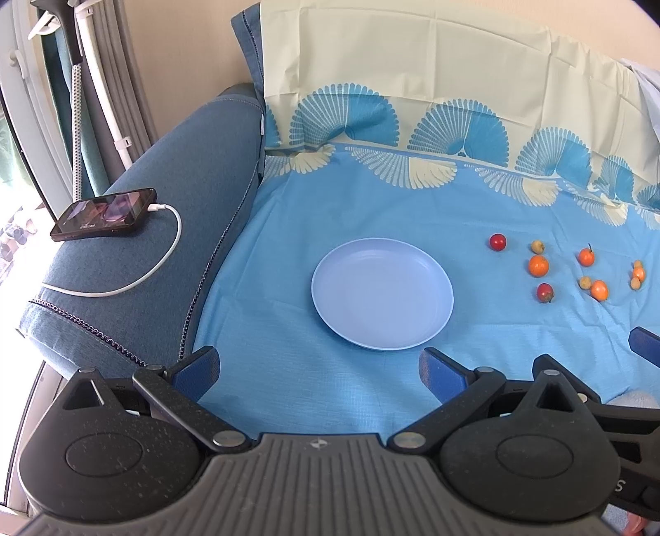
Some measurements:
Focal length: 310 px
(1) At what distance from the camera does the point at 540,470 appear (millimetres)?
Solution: approx. 41 mm
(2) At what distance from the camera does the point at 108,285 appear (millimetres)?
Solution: approx. 258 mm
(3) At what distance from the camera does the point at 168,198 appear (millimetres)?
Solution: approx. 361 mm
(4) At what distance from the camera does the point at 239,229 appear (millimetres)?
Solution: approx. 526 mm
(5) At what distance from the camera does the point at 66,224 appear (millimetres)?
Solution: approx. 295 mm
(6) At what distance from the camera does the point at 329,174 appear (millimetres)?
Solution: approx. 629 mm
